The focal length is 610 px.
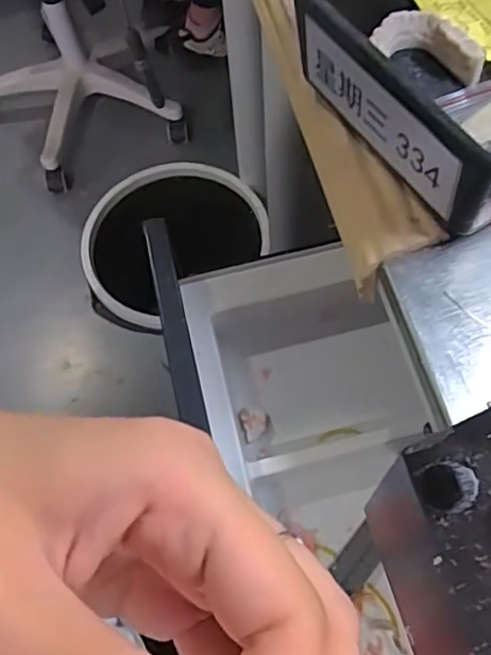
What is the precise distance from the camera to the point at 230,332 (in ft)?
1.462

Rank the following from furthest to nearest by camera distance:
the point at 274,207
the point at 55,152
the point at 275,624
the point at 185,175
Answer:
the point at 55,152 > the point at 185,175 > the point at 274,207 > the point at 275,624

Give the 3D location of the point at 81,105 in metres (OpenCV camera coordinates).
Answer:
(-0.359, -0.486, 1.329)

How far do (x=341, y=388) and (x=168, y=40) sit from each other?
1.210 m

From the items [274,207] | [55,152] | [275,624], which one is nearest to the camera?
[275,624]

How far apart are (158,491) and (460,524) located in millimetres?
97

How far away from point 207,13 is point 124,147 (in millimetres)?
336

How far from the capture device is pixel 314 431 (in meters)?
0.428

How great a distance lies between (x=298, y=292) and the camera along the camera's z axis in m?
0.437

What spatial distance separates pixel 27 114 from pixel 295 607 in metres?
1.462

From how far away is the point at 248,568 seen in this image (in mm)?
125

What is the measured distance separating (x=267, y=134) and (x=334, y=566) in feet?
1.710

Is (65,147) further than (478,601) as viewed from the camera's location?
Yes

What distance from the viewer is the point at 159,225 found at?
1.373ft

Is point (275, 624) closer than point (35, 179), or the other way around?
point (275, 624)

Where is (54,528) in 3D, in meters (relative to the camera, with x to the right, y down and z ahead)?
(-0.040, 0.042, 0.130)

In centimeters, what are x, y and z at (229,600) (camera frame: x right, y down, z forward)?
(-0.3, 5.5, 12.4)

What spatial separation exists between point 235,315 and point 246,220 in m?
0.500

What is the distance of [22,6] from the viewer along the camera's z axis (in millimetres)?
1600

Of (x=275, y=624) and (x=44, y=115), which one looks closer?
(x=275, y=624)

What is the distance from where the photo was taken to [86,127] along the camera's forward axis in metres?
1.338

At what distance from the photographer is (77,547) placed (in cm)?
12.9

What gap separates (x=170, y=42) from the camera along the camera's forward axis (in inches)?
54.78
